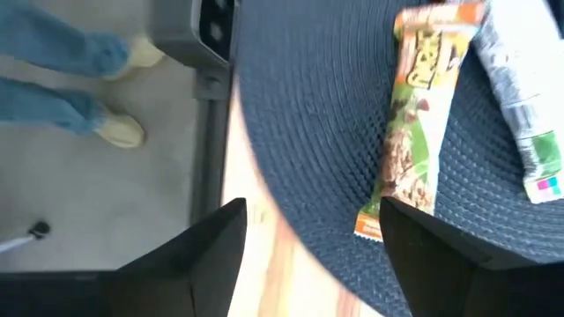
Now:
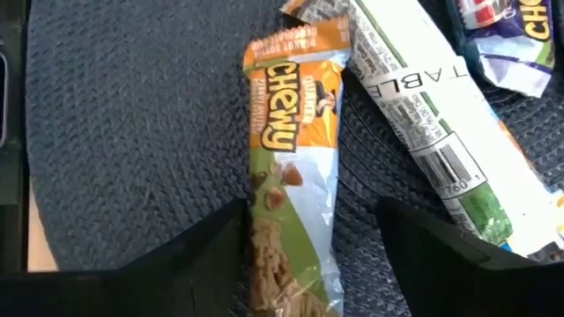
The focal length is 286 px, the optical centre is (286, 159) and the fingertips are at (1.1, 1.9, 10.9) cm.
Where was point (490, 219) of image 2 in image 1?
[549, 156]
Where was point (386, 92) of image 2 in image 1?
[498, 60]
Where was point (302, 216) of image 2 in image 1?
[425, 130]
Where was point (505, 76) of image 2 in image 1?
out of view
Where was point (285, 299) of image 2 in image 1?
[404, 178]
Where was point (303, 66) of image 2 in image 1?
[445, 33]
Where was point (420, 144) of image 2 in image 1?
[513, 99]
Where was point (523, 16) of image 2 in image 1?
out of view
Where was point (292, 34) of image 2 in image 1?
[438, 9]
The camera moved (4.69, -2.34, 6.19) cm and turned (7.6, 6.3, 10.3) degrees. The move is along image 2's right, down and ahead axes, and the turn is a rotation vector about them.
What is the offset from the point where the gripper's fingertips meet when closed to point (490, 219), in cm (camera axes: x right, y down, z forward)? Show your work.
Match in image 1: (549, 156)
Lens distortion: small
With the camera's turn undone = (549, 156) rotated by (-7.6, -6.3, -10.3) degrees = (495, 152)
Parallax in y = 152 - 219 = -67 px
Pixels from centre = 152 - 159 = -7 px
Depth = (focal length × move down - pixels from centre × move ahead) / parallax = (286 × (-2.34) - (-7) × 6.19) / (-67) = (-669.24 - (-43.33)) / (-67) = -625.91 / (-67) = 9.3 cm
Right of the camera = (x - centre x) × depth / focal length = (490 - 286) × 9.3 / 286 = 6.6 cm
Down from the camera = (y - centre y) × depth / focal length = (219 - 159) × 9.3 / 286 = 2.0 cm
From the fingertips = (right, down, depth) - fingertips = (6.6, 2.0, 9.3) - (1.1, 1.9, 10.9) = (5.5, 0.1, -1.6) cm
Between the fingers? no
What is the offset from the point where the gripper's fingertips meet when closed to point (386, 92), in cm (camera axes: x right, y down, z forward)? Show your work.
Match in image 1: (498, 60)
Lens distortion: small
With the camera's turn undone = (498, 60) rotated by (-7.6, -6.3, -10.3) degrees = (430, 76)
Parallax in x = 430 - 386 = 44 px
Pixels from centre = 430 - 286 = 144 px
Depth = (focal length × move right - pixels from centre × move ahead) / parallax = (286 × 4.69 - 144 × 6.19) / 44 = (1341.34 - 891.36) / 44 = 449.98 / 44 = 10.2 cm
Right of the camera = (x - centre x) × depth / focal length = (386 - 286) × 10.2 / 286 = 3.6 cm
Down from the camera = (y - centre y) × depth / focal length = (92 - 159) × 10.2 / 286 = -2.4 cm
From the fingertips = (right, down, depth) - fingertips = (3.6, -2.4, 10.2) - (1.1, 1.9, 10.9) = (2.5, -4.3, -0.7) cm
Between the fingers? no
